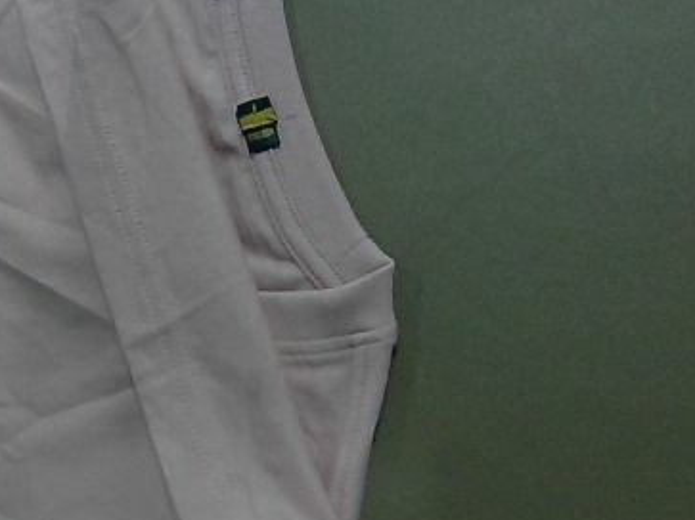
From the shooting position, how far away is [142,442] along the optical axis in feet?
0.964

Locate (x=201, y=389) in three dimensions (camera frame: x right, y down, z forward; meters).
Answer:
(-0.048, 0.043, 0.291)

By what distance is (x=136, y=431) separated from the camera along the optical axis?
11.59 inches

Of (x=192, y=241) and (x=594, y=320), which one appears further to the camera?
(x=192, y=241)

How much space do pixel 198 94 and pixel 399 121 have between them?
0.068m

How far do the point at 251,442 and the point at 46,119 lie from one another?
0.134 metres

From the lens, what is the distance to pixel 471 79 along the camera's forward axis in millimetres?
281

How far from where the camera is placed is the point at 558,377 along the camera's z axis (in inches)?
10.69

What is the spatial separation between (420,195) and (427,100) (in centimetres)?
3.0

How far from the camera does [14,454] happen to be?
0.302 meters

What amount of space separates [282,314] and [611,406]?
0.104m

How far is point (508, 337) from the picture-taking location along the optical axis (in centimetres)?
27.5

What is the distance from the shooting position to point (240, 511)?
0.286m

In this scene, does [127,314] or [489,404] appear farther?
[127,314]

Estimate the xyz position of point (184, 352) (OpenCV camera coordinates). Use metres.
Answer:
(-0.054, 0.031, 0.293)

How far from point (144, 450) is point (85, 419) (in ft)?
0.079

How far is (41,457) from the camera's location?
30.0 centimetres

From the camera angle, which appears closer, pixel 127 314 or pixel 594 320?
pixel 594 320

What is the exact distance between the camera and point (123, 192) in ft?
0.983

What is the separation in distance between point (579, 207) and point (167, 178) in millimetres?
133

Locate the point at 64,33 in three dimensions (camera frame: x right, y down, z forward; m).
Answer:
(-0.098, -0.079, 0.301)
